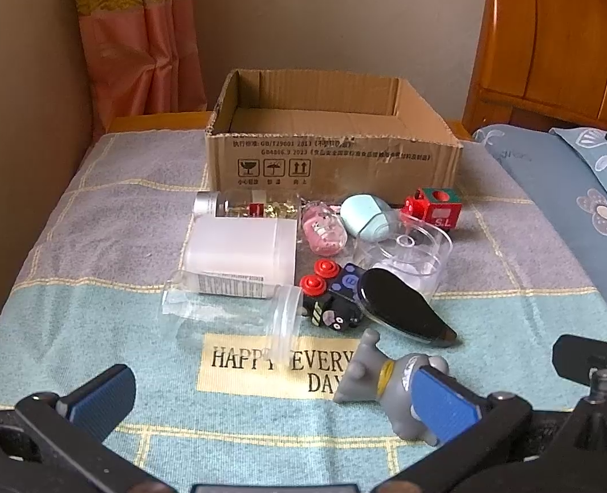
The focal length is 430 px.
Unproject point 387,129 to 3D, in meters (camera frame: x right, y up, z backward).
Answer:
(0.117, 0.162, -0.568)

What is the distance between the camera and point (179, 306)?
1.020ft

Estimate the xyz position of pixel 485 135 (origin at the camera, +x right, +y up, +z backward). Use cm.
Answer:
(42.3, 25.9, -89.8)

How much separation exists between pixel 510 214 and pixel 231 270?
329 mm

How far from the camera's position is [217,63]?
103.4cm

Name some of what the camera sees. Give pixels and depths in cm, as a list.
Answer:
- grey figurine (394,382): 23.3 cm
- cardboard box (331,159): 39.1 cm

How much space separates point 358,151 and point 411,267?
117 mm

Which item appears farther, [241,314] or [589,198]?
[589,198]

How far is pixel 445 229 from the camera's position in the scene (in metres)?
0.382

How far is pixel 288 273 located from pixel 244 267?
3.2 cm

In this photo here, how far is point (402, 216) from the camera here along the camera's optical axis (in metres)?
0.364

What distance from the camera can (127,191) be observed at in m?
0.418

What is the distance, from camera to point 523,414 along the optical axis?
8.2cm

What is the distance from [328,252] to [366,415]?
15.2cm

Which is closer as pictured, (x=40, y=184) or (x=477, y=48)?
(x=40, y=184)

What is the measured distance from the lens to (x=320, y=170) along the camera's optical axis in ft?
1.305

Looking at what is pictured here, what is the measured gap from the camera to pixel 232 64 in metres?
1.038

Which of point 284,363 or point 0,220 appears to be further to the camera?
point 0,220
